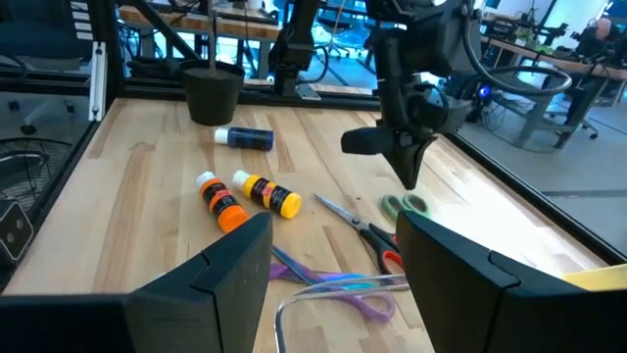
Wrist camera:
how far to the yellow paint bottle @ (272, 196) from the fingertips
About 31.5 centimeters
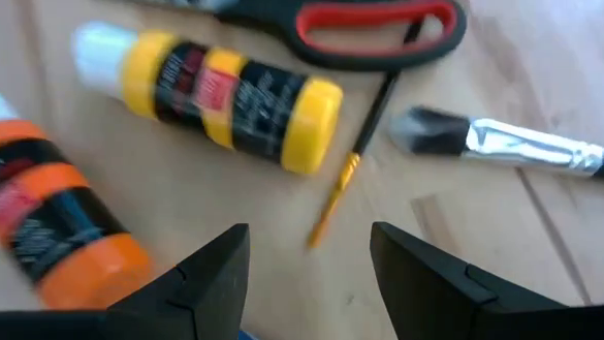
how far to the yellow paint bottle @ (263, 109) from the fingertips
About 4.7 centimeters
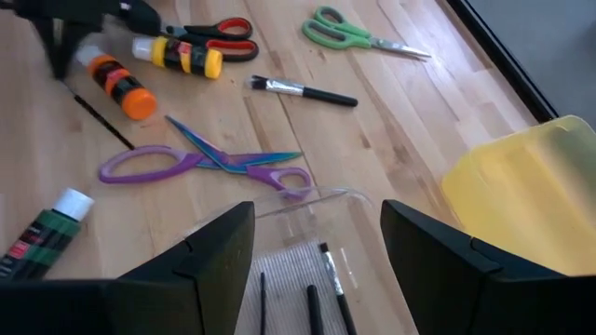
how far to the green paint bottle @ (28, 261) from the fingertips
About 26.6 centimeters
